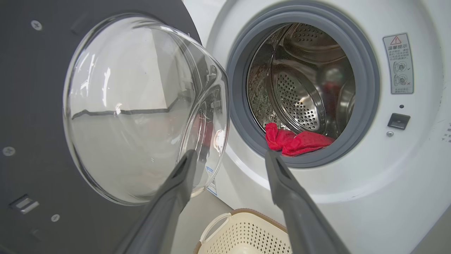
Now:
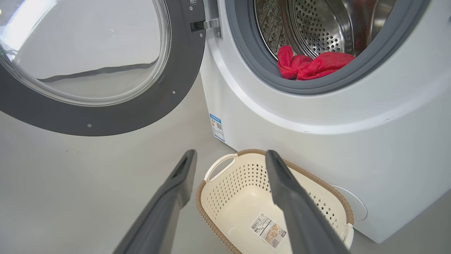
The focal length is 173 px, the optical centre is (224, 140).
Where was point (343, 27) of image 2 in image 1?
[316, 103]
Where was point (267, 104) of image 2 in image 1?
[258, 169]
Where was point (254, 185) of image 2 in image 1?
[245, 243]
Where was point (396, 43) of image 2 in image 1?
[354, 143]
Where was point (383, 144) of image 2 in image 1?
[353, 215]
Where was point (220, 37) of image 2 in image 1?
[220, 113]
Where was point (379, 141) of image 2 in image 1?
[350, 212]
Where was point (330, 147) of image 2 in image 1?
hidden
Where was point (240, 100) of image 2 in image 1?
[233, 162]
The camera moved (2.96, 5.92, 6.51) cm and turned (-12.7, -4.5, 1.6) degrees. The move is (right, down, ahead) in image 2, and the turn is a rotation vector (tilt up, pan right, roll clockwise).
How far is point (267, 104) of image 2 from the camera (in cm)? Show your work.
In image 1: (258, 169)
Lens distortion: small
Corrected for the turn = (258, 169) rotated by (12.7, 4.5, -1.6) degrees = (272, 129)
Shift in y = 129 - 104 = 25 px
Pixels from centre = 129 - 140 = -11 px
Depth = (focal length * move down - pixels from centre * move ahead) / shift = (173 * 5.92 - (-11) * 6.51) / 25 = (1024.16 - (-71.61)) / 25 = 1095.77 / 25 = 43.8 cm
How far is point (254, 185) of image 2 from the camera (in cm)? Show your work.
In image 1: (245, 243)
Lens distortion: small
Corrected for the turn = (245, 243) rotated by (12.7, 4.5, -1.6) degrees = (258, 197)
Shift in y = 197 - 185 = 12 px
Pixels from centre = 197 - 140 = 57 px
Depth = (focal length * move down - pixels from centre * move ahead) / shift = (173 * 5.92 - 57 * 6.51) / 12 = (1024.16 - 371.07) / 12 = 653.09 / 12 = 54.4 cm
